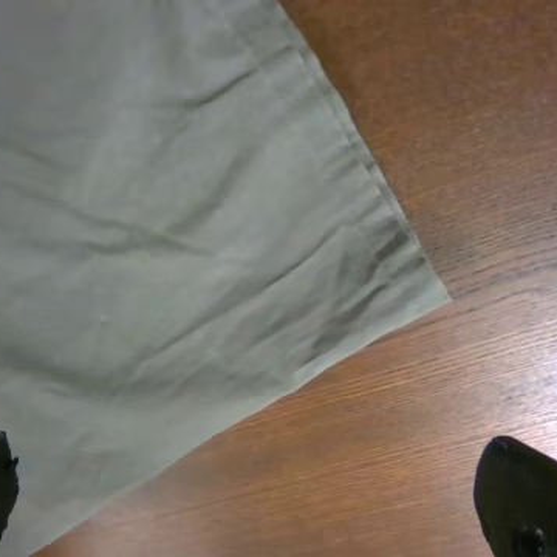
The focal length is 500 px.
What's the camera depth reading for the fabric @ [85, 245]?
Maybe 28 cm.
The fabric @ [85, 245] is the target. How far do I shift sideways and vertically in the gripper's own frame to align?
Shift 9 cm left and 3 cm down.
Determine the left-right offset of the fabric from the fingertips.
9 cm left or so.
